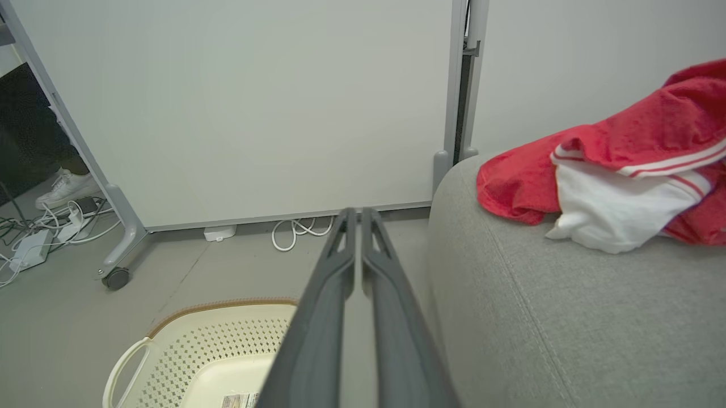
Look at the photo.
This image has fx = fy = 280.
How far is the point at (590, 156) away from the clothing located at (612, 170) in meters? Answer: 0.021 metres
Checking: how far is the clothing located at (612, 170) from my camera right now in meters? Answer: 0.231 metres
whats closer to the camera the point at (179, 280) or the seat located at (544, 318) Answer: The seat located at (544, 318)
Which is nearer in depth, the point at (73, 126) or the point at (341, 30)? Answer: The point at (341, 30)
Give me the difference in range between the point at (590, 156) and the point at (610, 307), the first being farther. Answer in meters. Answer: 0.036 metres
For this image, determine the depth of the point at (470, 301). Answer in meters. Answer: 0.311 metres
